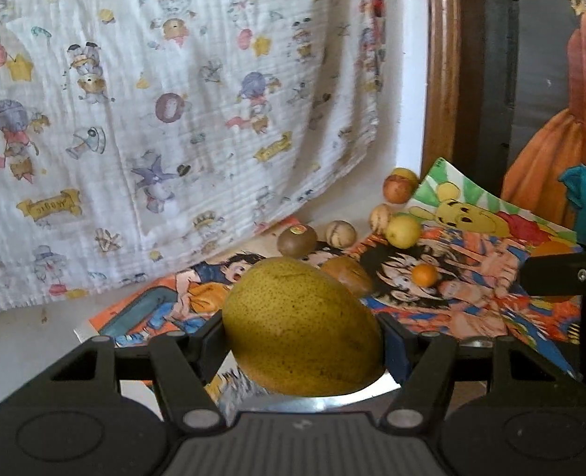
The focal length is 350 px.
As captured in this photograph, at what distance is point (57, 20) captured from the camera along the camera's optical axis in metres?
0.236

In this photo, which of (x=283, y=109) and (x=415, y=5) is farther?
(x=415, y=5)

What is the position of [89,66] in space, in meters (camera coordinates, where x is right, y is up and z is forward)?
(-0.210, 0.174, 0.278)

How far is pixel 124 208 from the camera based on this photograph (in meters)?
0.362

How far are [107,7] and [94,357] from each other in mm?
360

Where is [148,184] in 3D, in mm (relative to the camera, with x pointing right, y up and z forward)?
(-168, 61, 374)

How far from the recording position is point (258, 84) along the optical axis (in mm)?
429

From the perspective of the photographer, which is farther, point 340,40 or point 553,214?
point 553,214

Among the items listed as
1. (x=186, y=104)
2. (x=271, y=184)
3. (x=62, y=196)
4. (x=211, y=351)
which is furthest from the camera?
(x=271, y=184)

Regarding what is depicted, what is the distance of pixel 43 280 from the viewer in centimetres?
32.3

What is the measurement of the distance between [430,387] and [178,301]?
40.5 centimetres

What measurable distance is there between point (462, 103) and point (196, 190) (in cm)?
69.6

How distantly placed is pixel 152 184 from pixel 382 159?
55.8 cm

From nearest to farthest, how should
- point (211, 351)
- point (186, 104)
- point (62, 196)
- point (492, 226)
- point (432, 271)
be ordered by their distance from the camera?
point (211, 351) → point (62, 196) → point (186, 104) → point (432, 271) → point (492, 226)

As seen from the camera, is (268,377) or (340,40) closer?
(268,377)

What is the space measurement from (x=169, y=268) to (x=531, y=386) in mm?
432

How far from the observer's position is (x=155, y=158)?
14.56 inches

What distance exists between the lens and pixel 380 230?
0.585 meters

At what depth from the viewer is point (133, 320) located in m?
0.386

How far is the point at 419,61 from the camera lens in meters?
0.687

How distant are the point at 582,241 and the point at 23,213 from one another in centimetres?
116.3

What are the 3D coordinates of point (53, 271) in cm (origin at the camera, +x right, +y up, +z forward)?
(-27.5, -4.0, 32.8)

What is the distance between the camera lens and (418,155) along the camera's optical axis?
78.0 cm
